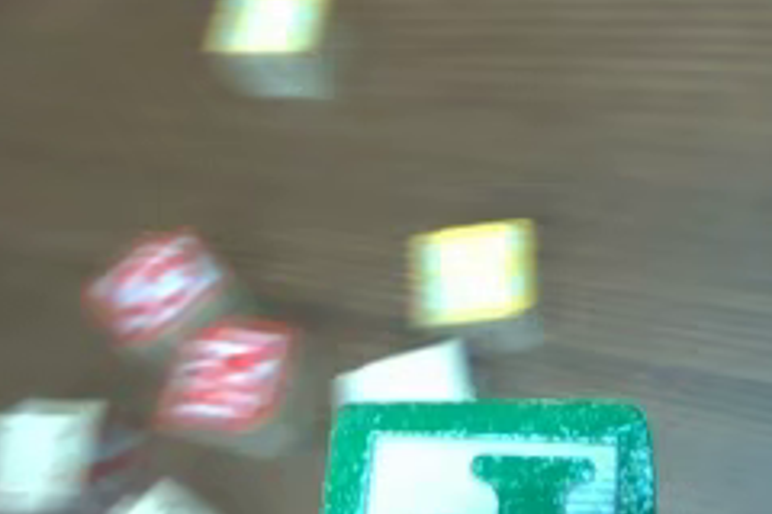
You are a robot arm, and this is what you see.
Query: Is the yellow-faced cube near [474, 258] thinner than 0.052 m in width?
Result: yes
Query: When the green-faced block near [487, 505] is moved over to the yellow-faced cube near [474, 258], does it end up farther from the camera or closer to it?
Result: farther
Query: Does the green-faced block near [487, 505] need to move down or up in the image so that it reaches the yellow-faced cube near [474, 258]?
Result: up
